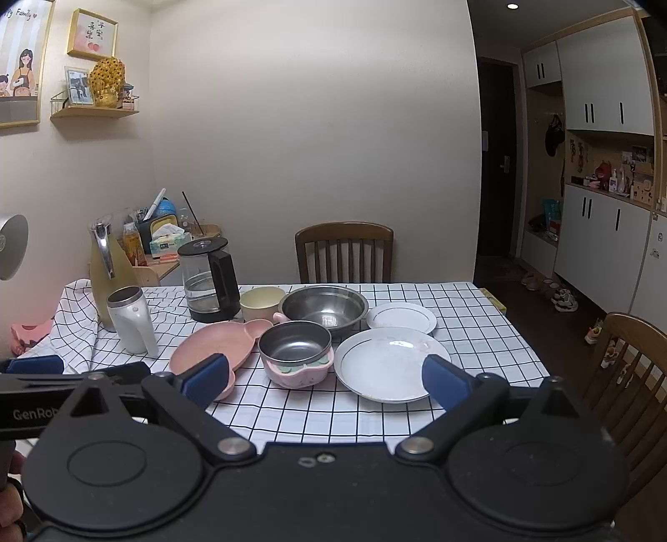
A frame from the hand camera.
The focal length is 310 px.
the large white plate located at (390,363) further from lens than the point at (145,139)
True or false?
False
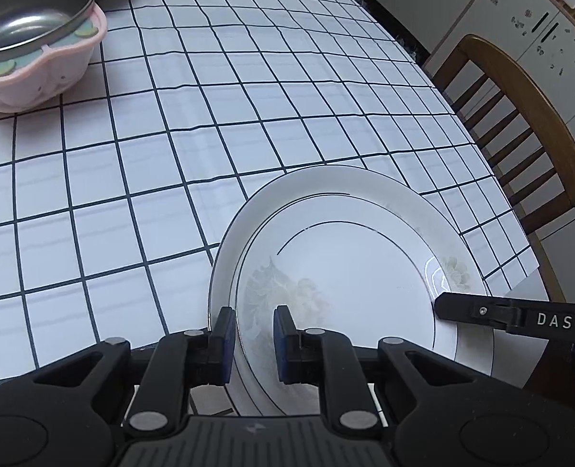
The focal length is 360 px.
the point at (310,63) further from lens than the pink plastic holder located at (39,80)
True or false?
True
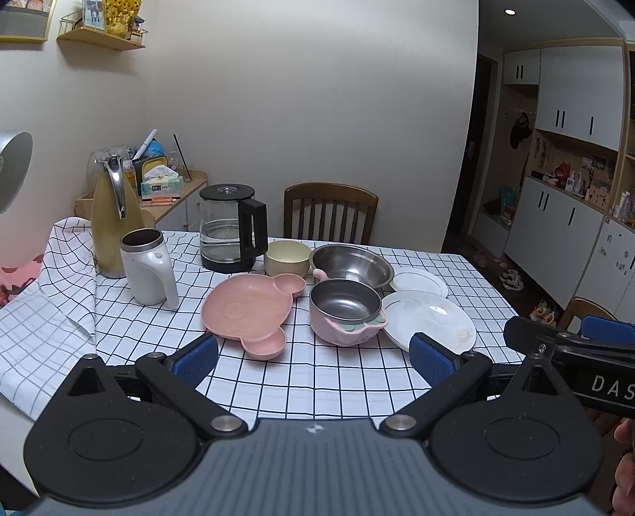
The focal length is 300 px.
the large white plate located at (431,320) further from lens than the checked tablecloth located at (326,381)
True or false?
True
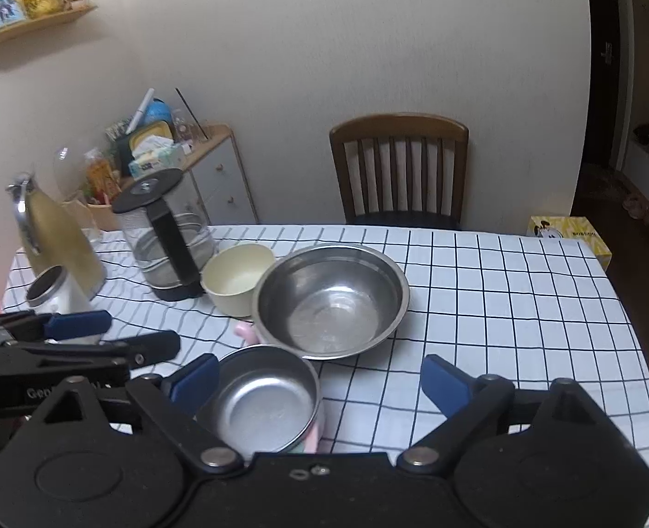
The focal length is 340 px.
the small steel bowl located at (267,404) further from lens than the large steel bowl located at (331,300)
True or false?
False
